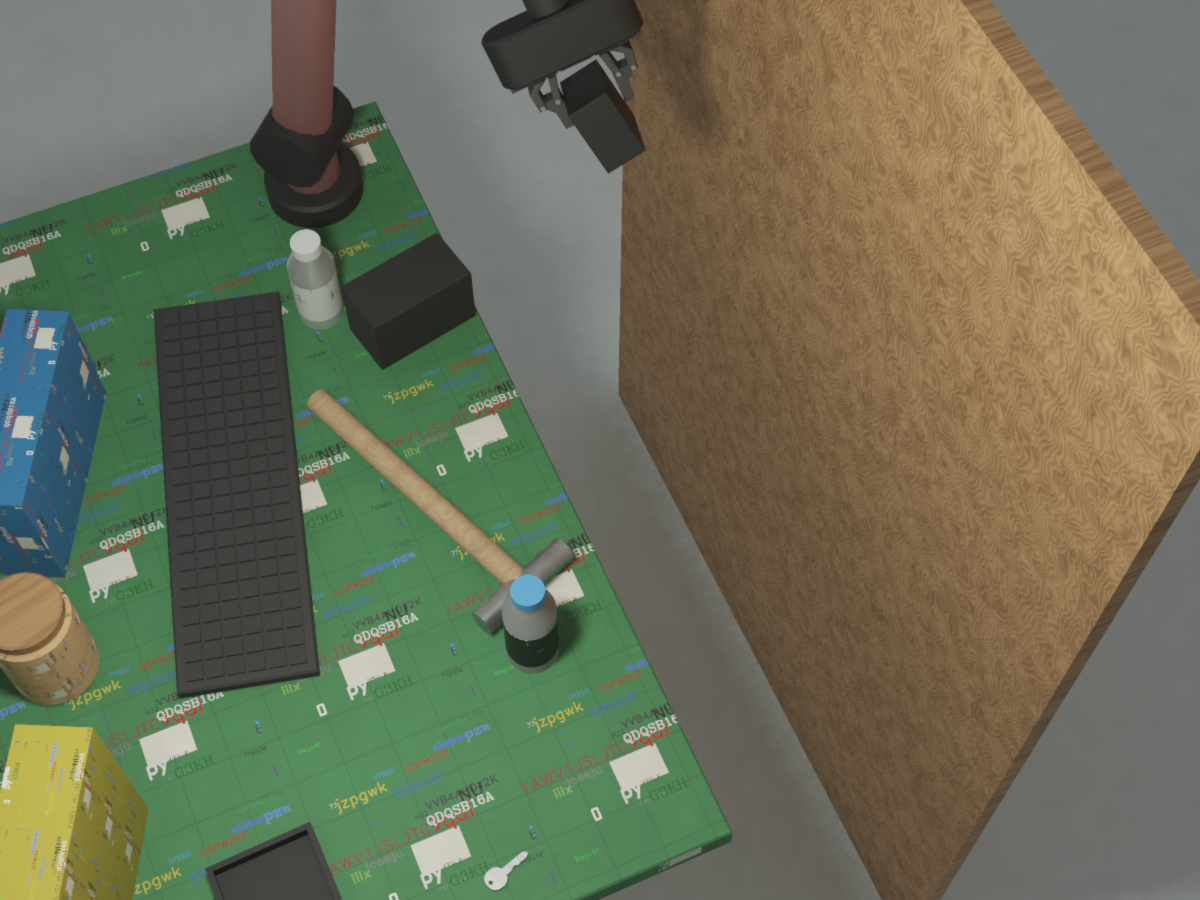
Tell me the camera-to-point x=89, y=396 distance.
Approximately 1.73 m
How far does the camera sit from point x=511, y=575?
Approximately 1.65 m
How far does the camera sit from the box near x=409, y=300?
Approximately 1.74 m
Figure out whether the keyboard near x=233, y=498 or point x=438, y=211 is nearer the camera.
The keyboard near x=233, y=498
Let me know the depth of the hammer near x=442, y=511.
Approximately 1.68 m
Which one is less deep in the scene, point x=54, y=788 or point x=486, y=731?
Point x=54, y=788
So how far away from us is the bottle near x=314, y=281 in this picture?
Approximately 1.75 m
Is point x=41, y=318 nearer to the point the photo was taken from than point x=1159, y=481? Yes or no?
No
